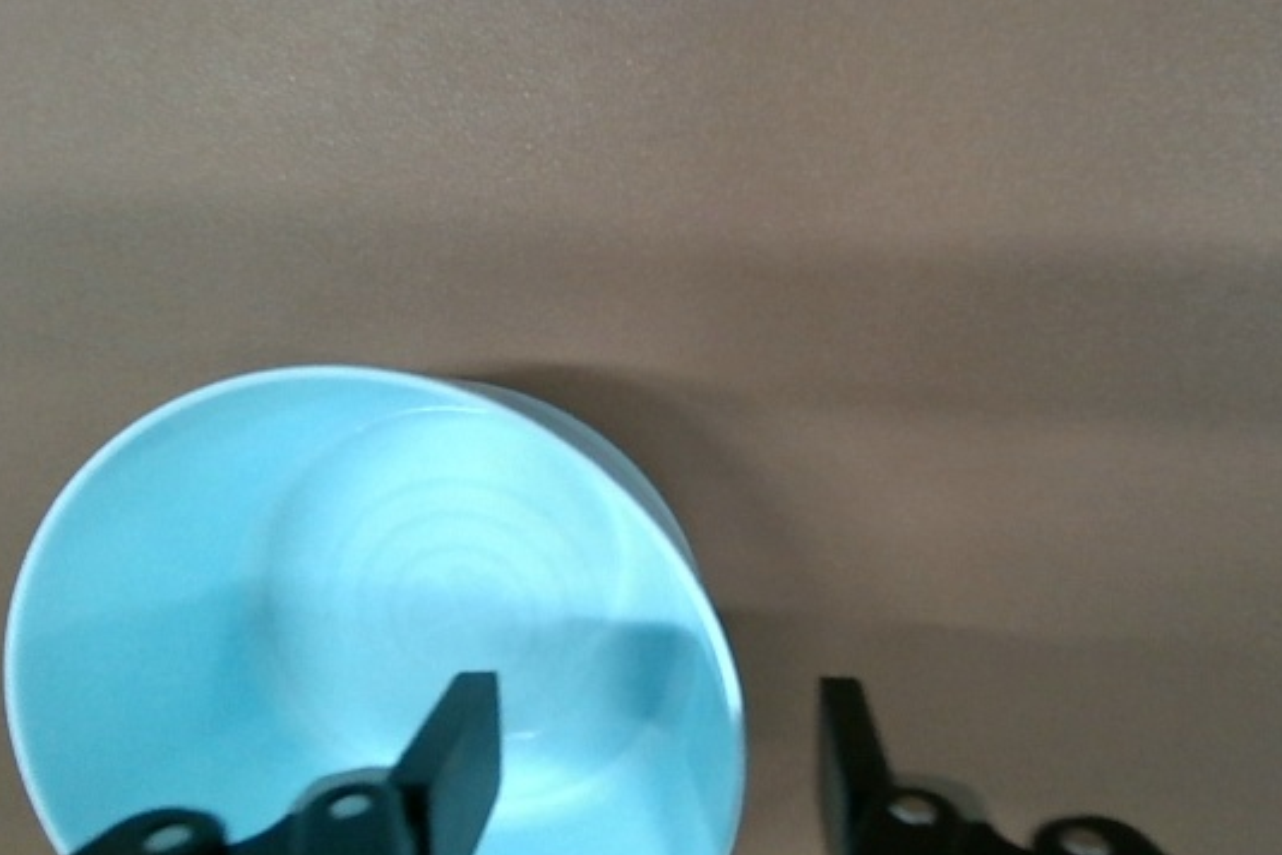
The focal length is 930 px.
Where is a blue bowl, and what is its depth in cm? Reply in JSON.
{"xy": [262, 580], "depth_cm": 18.1}
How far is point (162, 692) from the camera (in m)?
0.162
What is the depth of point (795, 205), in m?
0.164
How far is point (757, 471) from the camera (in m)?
0.174
